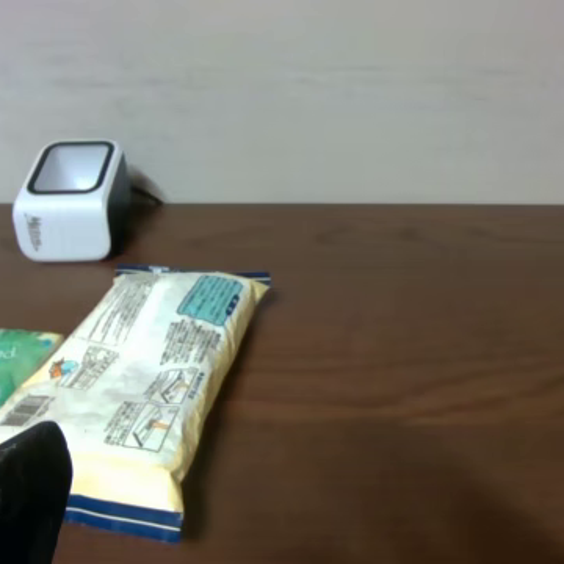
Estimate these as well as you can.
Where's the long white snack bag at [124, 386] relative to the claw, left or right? Hmm, left.
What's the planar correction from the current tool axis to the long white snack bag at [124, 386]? It's 11.3 cm left and 10.5 cm down.
